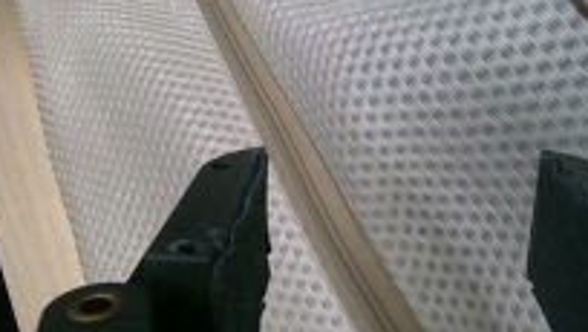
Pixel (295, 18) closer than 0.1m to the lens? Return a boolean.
false
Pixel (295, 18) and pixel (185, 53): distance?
0.044m
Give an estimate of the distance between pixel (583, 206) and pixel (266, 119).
0.138m
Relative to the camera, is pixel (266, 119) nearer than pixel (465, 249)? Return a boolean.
false
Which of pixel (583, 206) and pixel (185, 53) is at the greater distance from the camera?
pixel (185, 53)
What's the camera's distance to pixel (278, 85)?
0.215m
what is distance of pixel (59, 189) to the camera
0.244m
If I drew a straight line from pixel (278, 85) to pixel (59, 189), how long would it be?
0.095m
